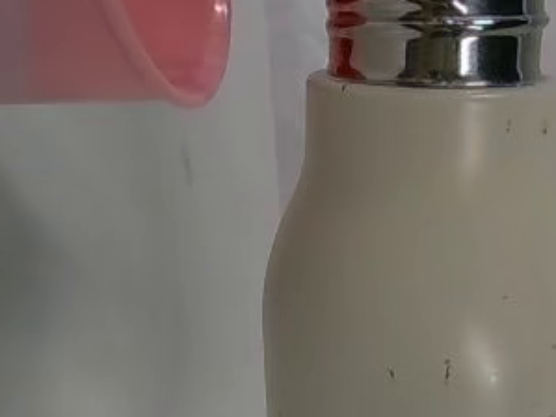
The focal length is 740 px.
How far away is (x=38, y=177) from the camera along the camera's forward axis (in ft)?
0.84

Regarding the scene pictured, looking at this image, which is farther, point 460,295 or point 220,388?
point 220,388

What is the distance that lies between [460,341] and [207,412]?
259 millimetres

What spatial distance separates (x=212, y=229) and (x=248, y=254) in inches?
2.33

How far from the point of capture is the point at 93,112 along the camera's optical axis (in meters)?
0.30

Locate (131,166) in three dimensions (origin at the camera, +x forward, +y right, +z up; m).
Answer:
(0.322, -0.060, 0.017)

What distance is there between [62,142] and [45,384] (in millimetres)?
85

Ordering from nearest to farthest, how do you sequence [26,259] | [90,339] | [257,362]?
[26,259], [90,339], [257,362]

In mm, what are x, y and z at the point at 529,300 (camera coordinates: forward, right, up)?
(132, 47, -17)

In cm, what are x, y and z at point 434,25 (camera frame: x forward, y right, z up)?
(12.6, 2.7, 3.1)

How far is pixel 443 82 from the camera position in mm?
128

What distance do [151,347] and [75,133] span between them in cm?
9.5

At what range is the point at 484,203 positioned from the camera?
12.8 cm

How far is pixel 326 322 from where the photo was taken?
139 mm

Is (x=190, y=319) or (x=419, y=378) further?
(x=190, y=319)

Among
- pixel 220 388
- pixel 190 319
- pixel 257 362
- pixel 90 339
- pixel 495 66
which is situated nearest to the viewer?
pixel 495 66

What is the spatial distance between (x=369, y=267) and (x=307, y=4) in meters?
0.50

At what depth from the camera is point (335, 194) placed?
0.14m

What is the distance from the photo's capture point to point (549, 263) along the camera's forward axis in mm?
134

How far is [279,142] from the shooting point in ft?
1.97

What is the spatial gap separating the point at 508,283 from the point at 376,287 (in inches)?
0.96

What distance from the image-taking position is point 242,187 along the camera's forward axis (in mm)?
461

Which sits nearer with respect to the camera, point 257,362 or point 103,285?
point 103,285
